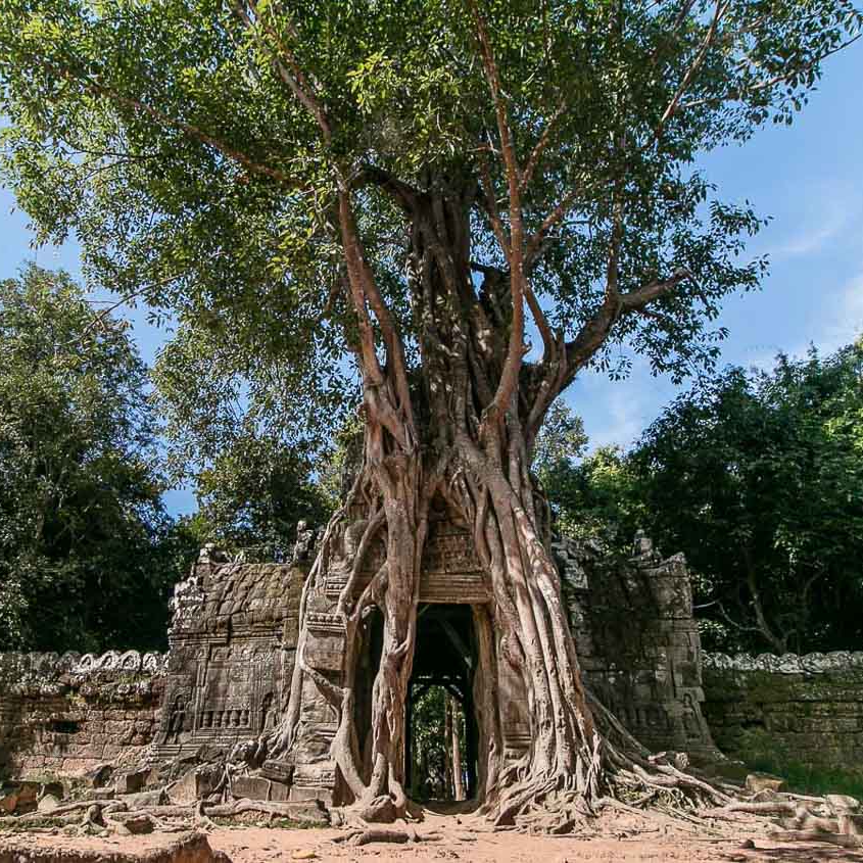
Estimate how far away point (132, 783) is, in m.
6.883
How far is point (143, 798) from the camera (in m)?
6.051
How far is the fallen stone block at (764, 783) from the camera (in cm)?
593.4
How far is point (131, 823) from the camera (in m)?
4.762
